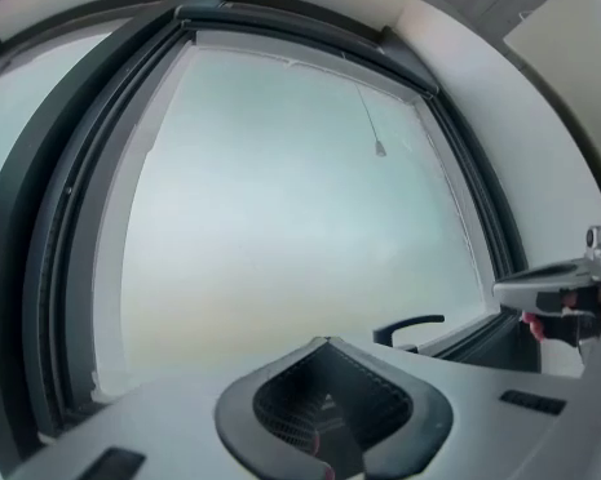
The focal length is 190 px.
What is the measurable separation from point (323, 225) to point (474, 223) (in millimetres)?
438

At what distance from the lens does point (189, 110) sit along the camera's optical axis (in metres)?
0.30

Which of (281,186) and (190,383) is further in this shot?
(281,186)

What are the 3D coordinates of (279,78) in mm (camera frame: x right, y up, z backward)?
(-60, 390, -398)

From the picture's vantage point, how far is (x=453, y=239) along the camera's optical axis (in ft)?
1.32

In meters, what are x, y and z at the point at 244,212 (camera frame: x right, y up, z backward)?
(-0.080, 0.040, -0.277)

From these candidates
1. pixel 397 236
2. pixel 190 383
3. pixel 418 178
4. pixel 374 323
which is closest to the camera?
pixel 190 383

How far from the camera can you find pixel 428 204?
0.41 metres

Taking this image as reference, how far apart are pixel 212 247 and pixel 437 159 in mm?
644

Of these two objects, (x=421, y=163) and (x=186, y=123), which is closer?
(x=186, y=123)

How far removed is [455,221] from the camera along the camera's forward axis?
0.43 m

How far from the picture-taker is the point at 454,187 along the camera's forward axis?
46.2 cm

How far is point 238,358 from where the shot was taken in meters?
0.21

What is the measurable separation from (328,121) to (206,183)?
11.42 inches

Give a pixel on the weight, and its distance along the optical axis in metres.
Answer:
[380, 147], 0.417 metres

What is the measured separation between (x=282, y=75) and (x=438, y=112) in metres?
0.53

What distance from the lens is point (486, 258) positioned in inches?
14.42

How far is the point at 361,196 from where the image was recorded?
0.35 meters
